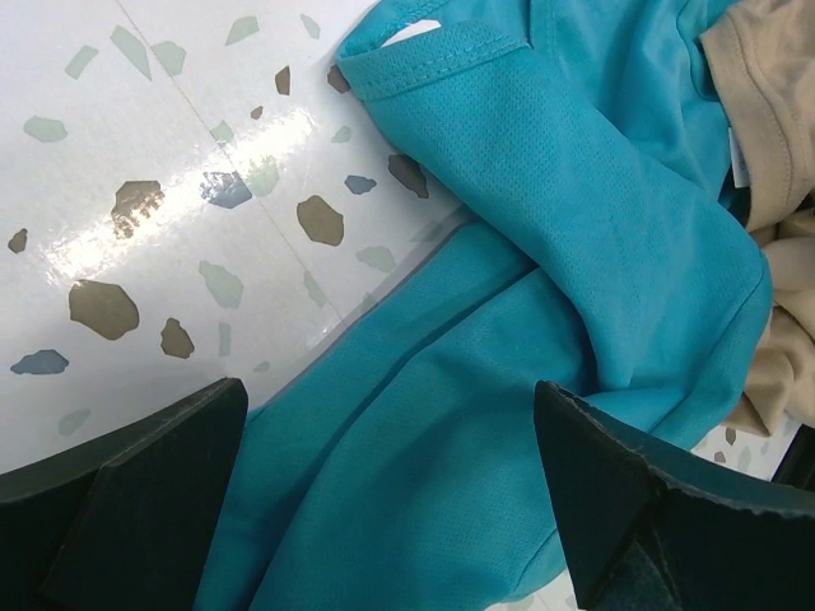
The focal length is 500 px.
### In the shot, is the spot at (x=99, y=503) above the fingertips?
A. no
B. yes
A. no

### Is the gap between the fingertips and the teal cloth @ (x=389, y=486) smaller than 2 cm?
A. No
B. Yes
A. No

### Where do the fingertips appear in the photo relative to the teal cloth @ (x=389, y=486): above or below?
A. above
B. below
A. above

